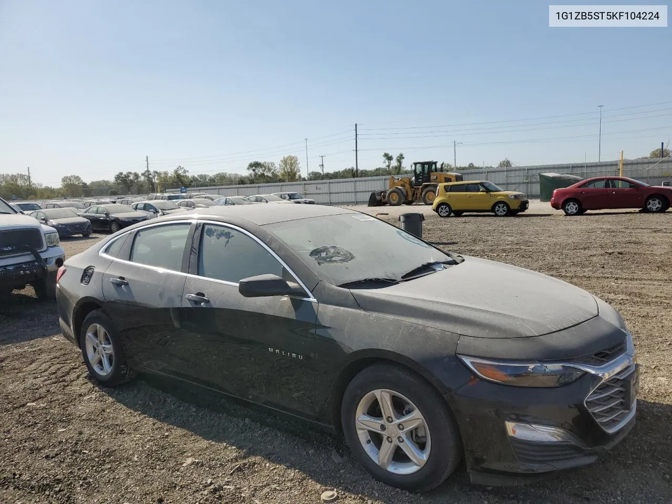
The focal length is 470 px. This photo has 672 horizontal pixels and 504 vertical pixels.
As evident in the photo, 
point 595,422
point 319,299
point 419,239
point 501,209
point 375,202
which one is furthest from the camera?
point 375,202

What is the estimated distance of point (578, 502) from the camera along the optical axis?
247 centimetres

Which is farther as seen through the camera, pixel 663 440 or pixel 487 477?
pixel 663 440

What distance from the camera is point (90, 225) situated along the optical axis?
20625 mm

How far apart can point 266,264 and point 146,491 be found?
1.53 m

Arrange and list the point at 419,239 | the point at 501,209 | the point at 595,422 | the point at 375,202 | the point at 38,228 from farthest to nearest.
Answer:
1. the point at 375,202
2. the point at 501,209
3. the point at 38,228
4. the point at 419,239
5. the point at 595,422

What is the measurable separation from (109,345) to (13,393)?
38.0 inches

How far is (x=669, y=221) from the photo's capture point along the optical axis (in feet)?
46.9

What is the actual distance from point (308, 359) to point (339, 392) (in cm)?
27

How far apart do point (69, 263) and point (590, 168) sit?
44363mm

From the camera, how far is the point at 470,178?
43.4m

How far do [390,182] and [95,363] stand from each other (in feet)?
103

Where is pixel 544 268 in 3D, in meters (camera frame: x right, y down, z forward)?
(3.72, 0.29, 8.48)

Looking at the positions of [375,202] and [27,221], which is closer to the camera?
[27,221]

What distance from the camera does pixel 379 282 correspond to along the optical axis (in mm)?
3059

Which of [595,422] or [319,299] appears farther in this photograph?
[319,299]

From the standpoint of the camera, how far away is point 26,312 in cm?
717

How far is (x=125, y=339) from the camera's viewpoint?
3.97 meters

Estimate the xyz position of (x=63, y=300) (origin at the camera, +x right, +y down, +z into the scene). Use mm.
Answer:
(-2656, 468, 4621)

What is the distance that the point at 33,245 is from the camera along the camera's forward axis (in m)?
7.25

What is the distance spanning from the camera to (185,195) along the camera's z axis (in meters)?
42.9

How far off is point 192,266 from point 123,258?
1.01 metres

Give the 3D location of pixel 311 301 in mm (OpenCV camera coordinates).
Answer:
(-150, 301, 2906)
